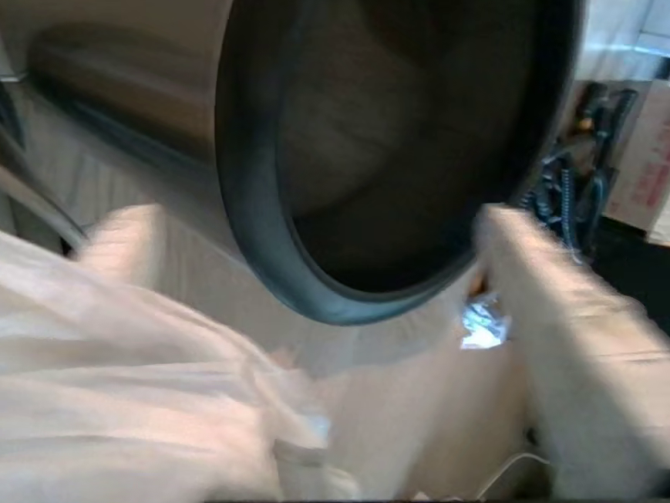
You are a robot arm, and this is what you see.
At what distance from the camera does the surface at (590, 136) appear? 979 mm.
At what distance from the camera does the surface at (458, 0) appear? 288 mm.
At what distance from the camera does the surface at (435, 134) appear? 308 mm.
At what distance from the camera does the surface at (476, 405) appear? 1232 mm.
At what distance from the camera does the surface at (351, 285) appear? 222 mm.
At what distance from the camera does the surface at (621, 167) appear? 1115 mm.
